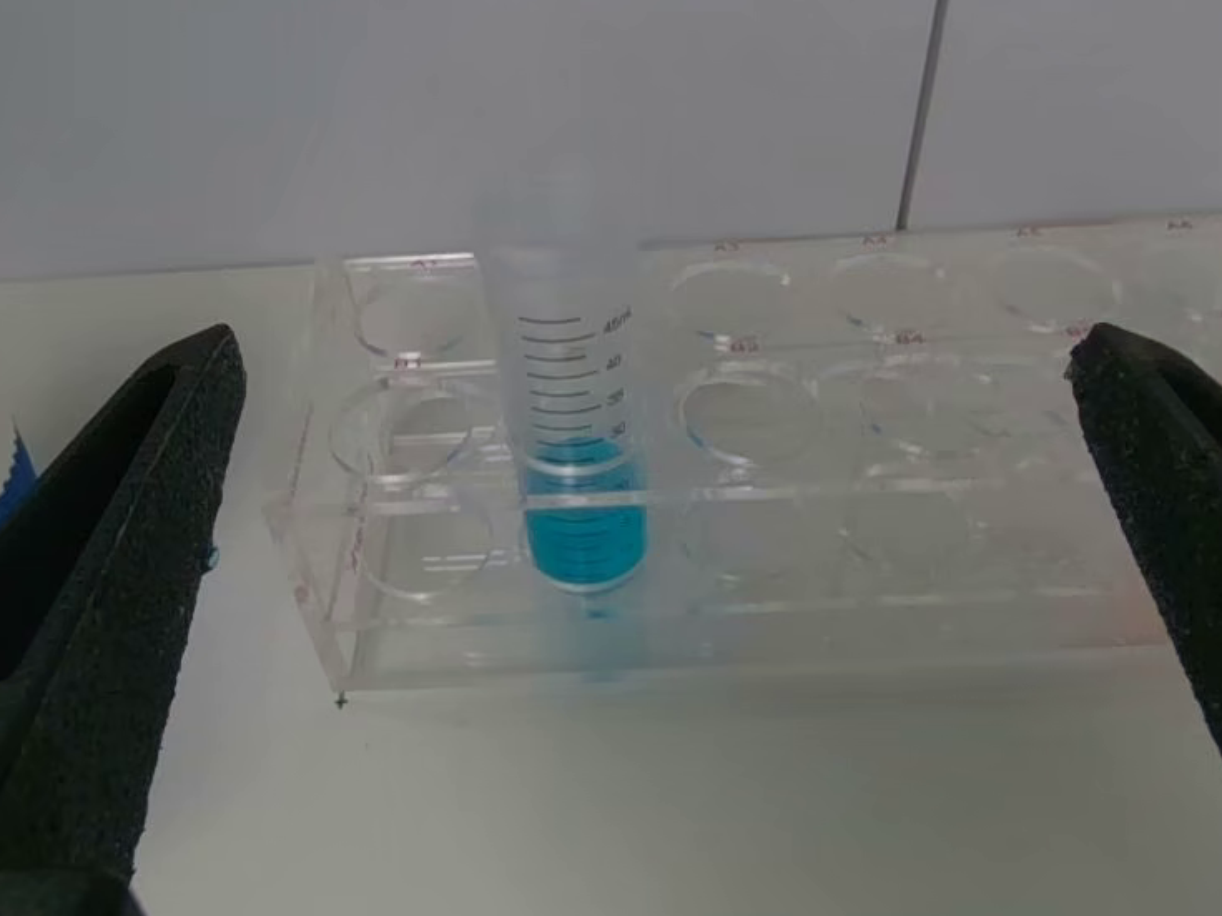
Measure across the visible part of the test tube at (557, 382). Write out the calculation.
True span ≈ 2.4 cm
Edge pixels: (503, 391), (631, 370)
Span in the image = √((631 - 503)² + (391 - 370)²) = 130 px
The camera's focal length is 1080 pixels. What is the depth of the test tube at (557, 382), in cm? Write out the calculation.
Distance = focal length · true span / span in the image = 1080 · 2.4 / 130 = 19.9 cm
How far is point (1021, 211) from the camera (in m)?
0.38
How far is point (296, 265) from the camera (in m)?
0.39
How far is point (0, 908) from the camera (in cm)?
5.9
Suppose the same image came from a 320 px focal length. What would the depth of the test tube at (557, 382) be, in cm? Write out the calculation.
Distance = focal length · true span / span in the image = 320 · 2.4 / 130 = 5.9 cm
